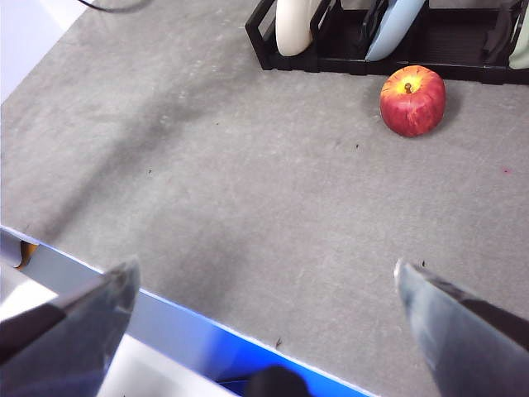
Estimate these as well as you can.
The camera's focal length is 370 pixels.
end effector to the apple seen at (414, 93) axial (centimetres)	29.2
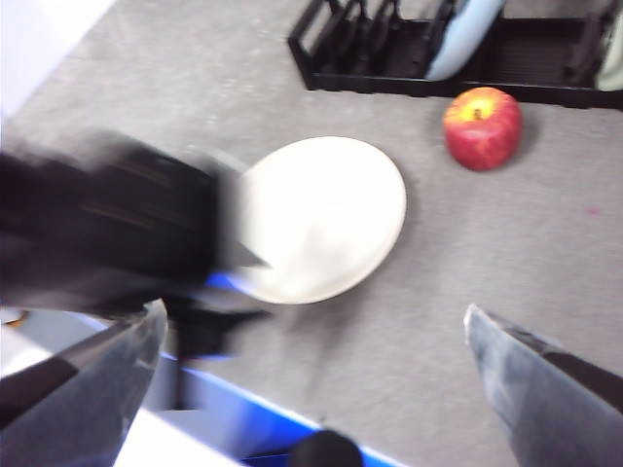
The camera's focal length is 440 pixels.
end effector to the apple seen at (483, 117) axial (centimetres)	29.0
